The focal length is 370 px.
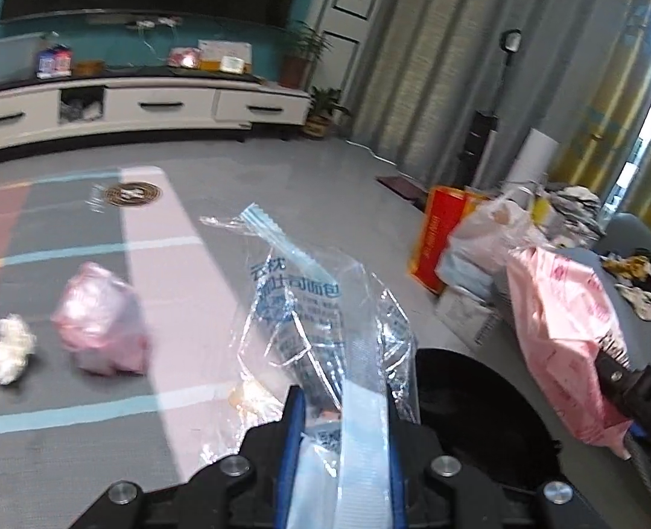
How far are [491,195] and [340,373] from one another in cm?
140.9

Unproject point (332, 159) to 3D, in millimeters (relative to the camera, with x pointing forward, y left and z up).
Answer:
(2260, -38, 660)

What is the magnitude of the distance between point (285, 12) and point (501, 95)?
4.564ft

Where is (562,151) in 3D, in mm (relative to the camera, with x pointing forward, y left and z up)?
(1578, -1211, 622)

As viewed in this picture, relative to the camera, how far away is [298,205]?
1.586 metres

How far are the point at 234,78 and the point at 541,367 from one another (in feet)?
6.990

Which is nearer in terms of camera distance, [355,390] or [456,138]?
[355,390]

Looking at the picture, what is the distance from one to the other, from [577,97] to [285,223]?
5.295 feet

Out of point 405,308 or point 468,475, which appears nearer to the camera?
point 468,475

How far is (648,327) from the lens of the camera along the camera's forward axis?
2.325 ft

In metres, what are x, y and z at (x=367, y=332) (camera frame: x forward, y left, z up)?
(0.122, -0.014, -0.022)

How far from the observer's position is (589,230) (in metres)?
1.092

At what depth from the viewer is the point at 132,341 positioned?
244 millimetres

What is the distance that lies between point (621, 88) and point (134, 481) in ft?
7.099

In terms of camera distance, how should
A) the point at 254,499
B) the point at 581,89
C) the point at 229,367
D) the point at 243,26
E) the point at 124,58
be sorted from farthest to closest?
1. the point at 243,26
2. the point at 124,58
3. the point at 581,89
4. the point at 229,367
5. the point at 254,499

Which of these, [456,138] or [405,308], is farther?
[456,138]

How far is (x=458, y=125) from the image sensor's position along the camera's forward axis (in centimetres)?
208.4

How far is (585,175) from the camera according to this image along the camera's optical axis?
149.8cm

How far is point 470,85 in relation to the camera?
195.3 cm

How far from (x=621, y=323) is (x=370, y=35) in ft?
8.379

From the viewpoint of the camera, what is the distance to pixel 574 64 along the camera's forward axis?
4.605 feet

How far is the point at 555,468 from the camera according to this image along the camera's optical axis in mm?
274

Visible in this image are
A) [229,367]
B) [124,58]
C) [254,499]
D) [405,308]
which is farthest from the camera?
[124,58]
